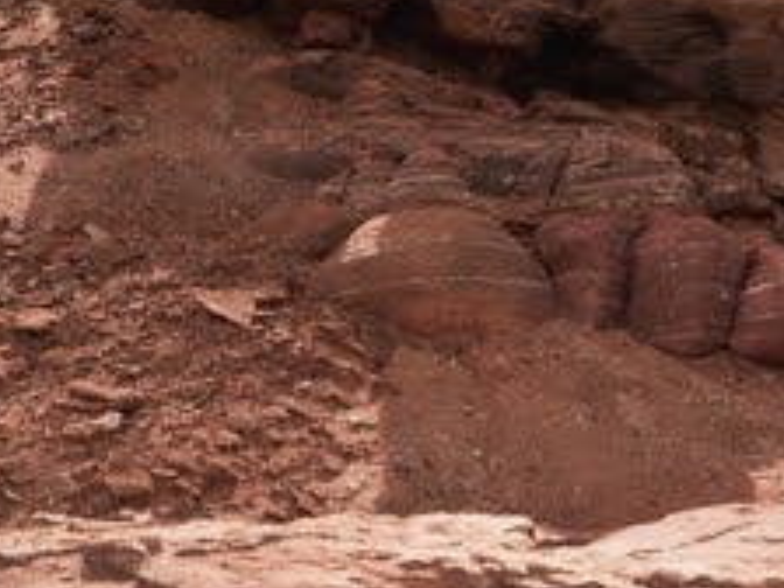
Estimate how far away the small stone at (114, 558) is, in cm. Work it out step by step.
Edge pixels: (81, 555), (148, 559)
True size ~ 33.1 cm
Apparent size = sqrt((148 - 81)**2 + (559 - 555)**2) = 67 px
Focal length ~ 1170 px
Depth = focal length * true size / apparent size = 1170 * 33.1 / 67 = 578.0 cm
